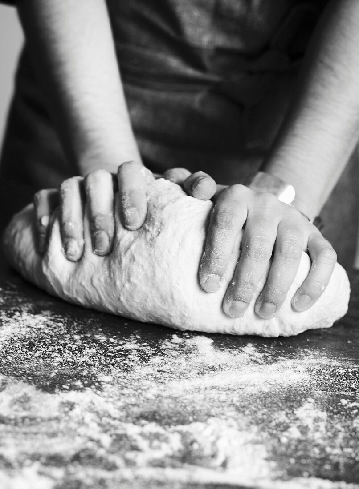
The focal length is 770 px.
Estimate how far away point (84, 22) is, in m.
0.61
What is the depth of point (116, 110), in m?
0.63
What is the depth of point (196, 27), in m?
0.69
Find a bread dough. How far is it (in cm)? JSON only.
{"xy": [161, 272], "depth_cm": 52.3}
